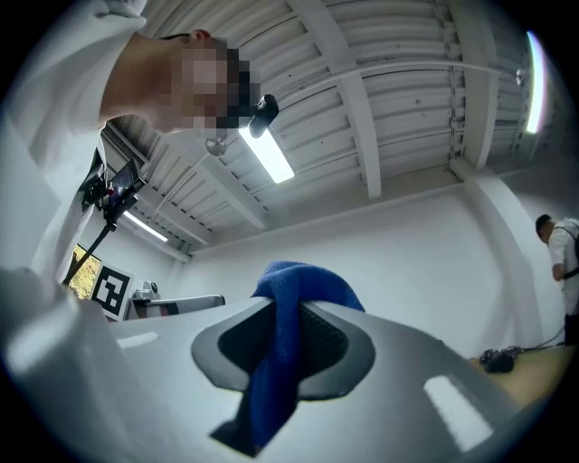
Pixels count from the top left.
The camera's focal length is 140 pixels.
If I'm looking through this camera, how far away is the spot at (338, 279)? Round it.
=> From the viewpoint of this photo, the spot at (338, 279) is 11 cm away.
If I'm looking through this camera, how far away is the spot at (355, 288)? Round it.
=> From the viewpoint of this photo, the spot at (355, 288) is 163 cm away.
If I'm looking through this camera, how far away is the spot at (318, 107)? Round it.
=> From the viewpoint of this photo, the spot at (318, 107) is 138 cm away.
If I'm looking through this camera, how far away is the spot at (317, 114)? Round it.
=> From the viewpoint of this photo, the spot at (317, 114) is 146 cm away.
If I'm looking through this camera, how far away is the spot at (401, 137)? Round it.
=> From the viewpoint of this photo, the spot at (401, 137) is 145 cm away.
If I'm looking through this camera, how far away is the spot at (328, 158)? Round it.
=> From the viewpoint of this photo, the spot at (328, 158) is 192 cm away.
